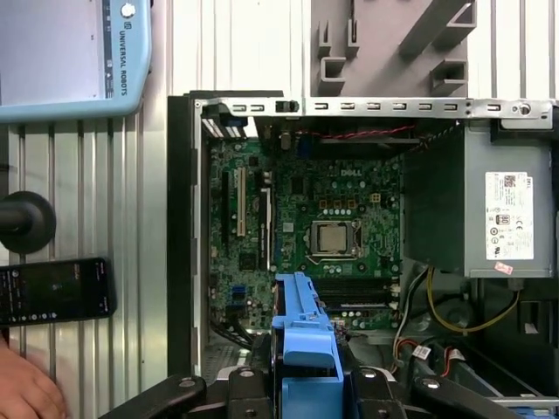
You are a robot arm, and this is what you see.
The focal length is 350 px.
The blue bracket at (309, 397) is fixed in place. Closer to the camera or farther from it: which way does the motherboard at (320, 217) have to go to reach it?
closer
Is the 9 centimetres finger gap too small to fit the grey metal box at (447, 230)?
yes
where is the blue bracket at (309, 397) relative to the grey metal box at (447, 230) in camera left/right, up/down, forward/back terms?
left 15.3 centimetres / down 4.6 centimetres / back 21.7 centimetres
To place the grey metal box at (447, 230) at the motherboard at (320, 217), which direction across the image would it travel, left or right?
left
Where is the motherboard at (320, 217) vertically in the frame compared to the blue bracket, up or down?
up
